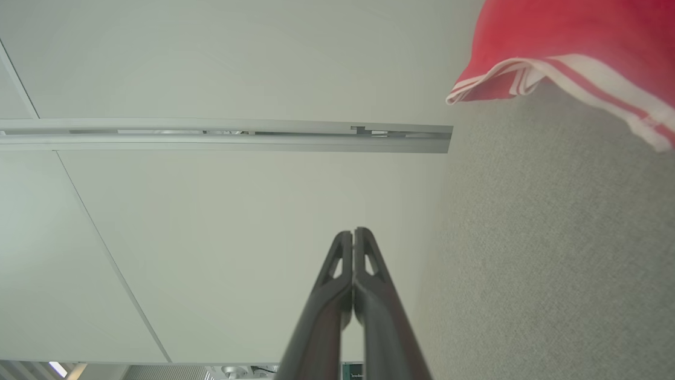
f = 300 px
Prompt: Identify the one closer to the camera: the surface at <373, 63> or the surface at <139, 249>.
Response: the surface at <373, 63>

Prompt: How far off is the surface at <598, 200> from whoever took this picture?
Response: 17.1 centimetres

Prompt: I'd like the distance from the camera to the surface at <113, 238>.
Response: 83.6 centimetres

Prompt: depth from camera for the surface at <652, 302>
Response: 13.3 centimetres

